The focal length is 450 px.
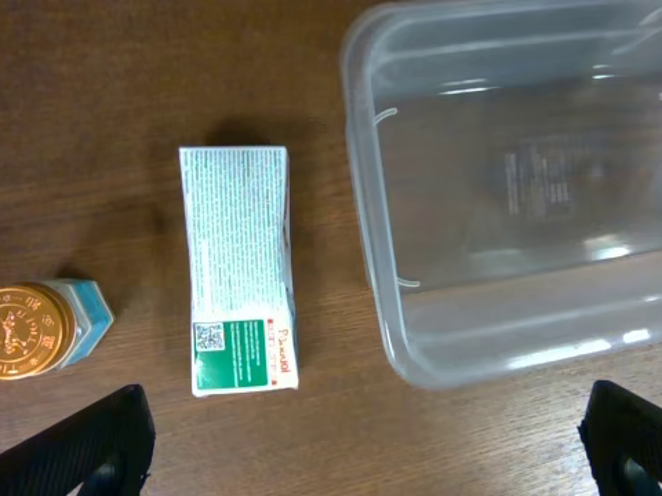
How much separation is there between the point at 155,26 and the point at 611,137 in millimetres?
277

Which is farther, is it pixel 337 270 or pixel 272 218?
pixel 337 270

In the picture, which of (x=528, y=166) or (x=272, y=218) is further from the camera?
(x=528, y=166)

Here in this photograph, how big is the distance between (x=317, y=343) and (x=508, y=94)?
0.612 ft

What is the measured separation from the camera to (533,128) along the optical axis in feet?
0.864

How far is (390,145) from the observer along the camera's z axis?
0.258 metres

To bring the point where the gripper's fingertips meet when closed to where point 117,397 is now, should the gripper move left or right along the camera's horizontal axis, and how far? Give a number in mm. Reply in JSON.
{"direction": "left", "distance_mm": 49}

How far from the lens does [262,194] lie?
0.724 feet

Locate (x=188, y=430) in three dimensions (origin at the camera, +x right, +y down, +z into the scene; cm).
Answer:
(-7.6, 9.8, 24.6)

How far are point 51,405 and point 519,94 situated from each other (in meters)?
0.312

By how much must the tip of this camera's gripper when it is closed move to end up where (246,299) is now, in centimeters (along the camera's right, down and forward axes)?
(-4.8, -0.9, 12.5)

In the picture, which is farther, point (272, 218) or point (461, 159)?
point (461, 159)

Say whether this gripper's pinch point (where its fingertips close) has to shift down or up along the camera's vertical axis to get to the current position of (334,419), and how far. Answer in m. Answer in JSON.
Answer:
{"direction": "down", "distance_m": 0.062}

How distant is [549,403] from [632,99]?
199 mm

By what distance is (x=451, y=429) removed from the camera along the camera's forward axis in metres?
0.256

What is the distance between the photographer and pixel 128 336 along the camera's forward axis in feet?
0.804

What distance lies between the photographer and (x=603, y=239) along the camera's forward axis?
0.265 metres

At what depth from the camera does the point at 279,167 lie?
8.75 inches

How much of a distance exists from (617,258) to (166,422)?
28.2 cm

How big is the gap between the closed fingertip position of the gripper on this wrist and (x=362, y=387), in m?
0.165

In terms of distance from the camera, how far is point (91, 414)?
3.22 inches

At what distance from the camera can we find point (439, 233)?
258 mm

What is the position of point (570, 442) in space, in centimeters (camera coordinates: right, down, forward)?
(14.7, 12.0, 26.1)

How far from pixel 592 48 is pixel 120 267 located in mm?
305

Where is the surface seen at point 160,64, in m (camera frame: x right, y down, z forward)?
(-0.091, -0.100, 0.251)
